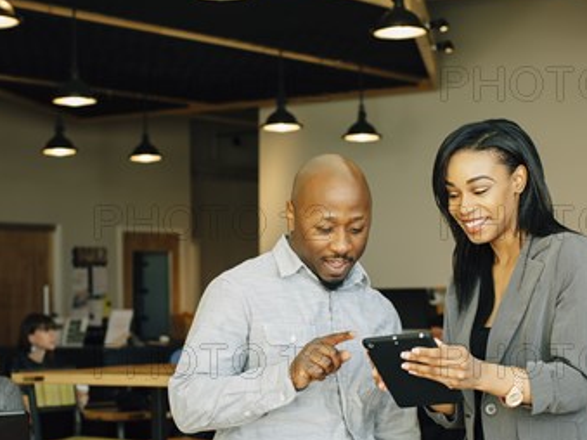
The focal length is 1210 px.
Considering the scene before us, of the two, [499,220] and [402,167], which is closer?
[499,220]

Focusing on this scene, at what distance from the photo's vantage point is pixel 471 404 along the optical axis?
2.39 meters

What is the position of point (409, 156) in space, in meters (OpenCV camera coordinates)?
(1.04, -0.56, 10.88)

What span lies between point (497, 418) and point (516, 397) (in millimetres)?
155

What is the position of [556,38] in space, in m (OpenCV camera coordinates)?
(2.21, -1.52, 10.28)

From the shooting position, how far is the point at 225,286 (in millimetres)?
2322

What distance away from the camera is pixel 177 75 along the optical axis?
33.6 ft

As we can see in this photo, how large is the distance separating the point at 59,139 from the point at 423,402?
896cm

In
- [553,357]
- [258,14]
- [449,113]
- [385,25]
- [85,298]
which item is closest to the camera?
[553,357]

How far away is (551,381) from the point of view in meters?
2.20

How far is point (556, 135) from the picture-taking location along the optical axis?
10269 millimetres

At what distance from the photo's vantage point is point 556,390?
2.20 metres

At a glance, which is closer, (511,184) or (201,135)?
(511,184)

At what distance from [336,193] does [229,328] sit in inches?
13.1

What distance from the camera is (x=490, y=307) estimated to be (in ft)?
8.01

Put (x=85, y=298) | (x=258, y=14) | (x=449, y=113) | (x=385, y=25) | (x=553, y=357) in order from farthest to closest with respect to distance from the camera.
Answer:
(x=85, y=298) > (x=449, y=113) > (x=258, y=14) > (x=385, y=25) > (x=553, y=357)

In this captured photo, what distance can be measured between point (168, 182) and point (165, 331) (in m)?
1.84

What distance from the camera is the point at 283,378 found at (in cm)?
215

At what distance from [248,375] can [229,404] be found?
0.07 m

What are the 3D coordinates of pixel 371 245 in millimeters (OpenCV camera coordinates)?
(719, 233, 11162)

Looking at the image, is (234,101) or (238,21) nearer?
(238,21)

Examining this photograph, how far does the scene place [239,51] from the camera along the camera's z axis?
919 cm

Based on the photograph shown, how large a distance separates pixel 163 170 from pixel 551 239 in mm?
12647
